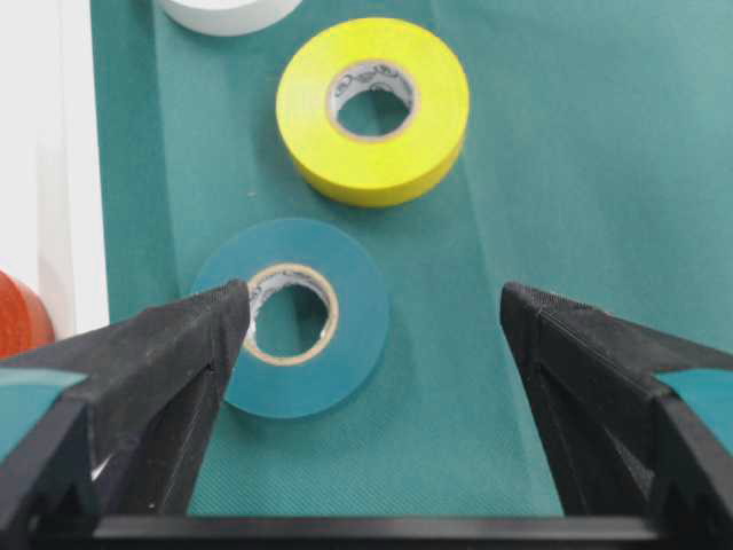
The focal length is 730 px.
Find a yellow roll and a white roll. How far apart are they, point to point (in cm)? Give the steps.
Yellow roll: pixel (357, 56), depth ≈ 28.7 cm
White roll: pixel (220, 17), depth ≈ 30.5 cm
Difference across the image ≈ 6.1 cm
Depth difference = 30.5 - 28.7 = 1.8 cm
Distance = √(difference across the image² + depth difference²) = √(6.1² + 1.8²) = 6.4 cm
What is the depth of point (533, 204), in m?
0.282
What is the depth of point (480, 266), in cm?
27.6
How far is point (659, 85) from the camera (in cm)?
29.4
